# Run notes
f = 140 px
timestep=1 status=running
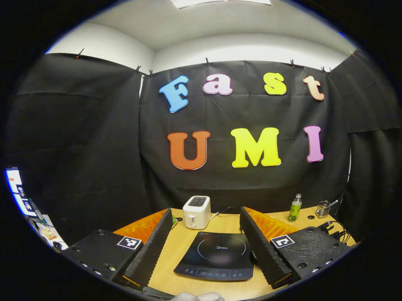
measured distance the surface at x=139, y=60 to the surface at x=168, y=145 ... 113.8cm
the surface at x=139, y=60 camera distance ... 100.9cm
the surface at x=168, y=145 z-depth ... 96.0cm
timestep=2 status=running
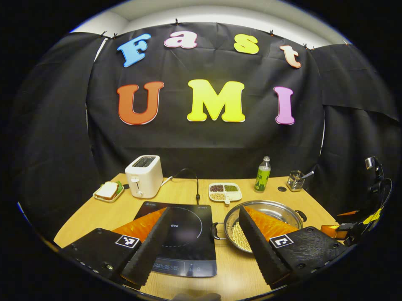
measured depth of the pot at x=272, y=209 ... 38.5cm
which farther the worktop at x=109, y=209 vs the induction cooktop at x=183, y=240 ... the worktop
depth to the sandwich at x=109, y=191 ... 48.2cm
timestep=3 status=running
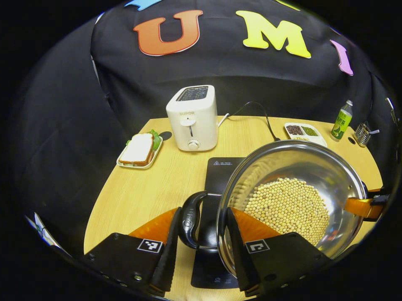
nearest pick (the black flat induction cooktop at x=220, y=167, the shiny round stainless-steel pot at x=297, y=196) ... the shiny round stainless-steel pot
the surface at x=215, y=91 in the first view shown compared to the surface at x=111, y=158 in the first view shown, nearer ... the surface at x=111, y=158 in the first view shown
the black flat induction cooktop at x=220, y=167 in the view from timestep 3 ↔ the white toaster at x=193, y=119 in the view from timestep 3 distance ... 13.6cm
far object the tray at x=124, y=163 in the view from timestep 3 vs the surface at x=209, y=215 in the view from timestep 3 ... the tray at x=124, y=163 in the view from timestep 3
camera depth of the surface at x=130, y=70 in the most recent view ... 42.8cm
